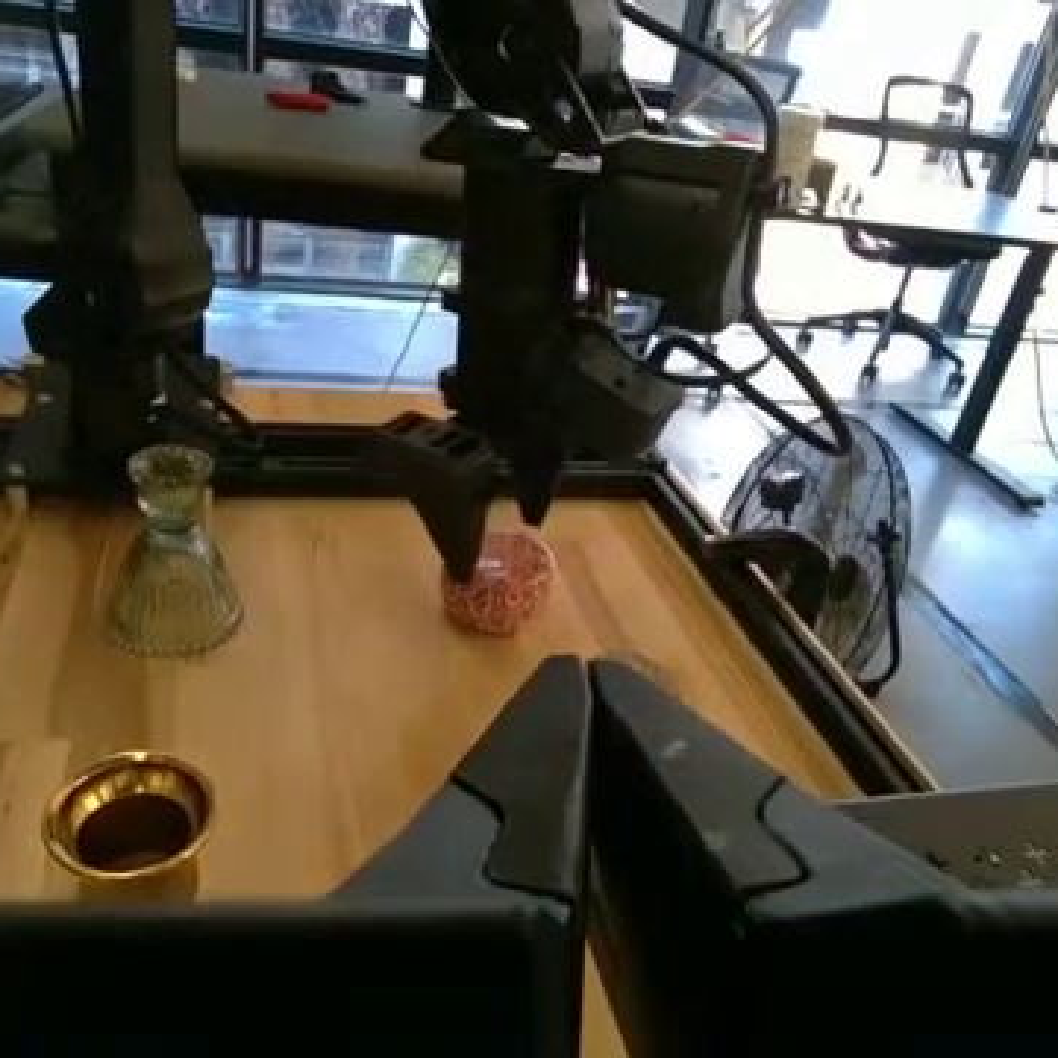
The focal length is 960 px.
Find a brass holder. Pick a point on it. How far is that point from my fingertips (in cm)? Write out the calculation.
Where the fingertips would meet: pixel (602, 692), depth ~ 10.9 cm
Brass holder: pixel (127, 821), depth ~ 19.3 cm
Forward = object depth - fingertip depth = 19.3 - 10.9 = 8.4 cm
Right of the fingertips ~ -8.8 cm
Down from the fingertips ~ 4.1 cm
Total distance = sqrt(forward**2 + right**2 + down**2) = sqrt(8.4**2 + (-8.8)**2 + 4.1**2) = 12.8 cm
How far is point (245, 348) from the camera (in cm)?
308.1
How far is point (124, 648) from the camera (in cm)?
47.3
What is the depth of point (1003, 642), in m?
2.295
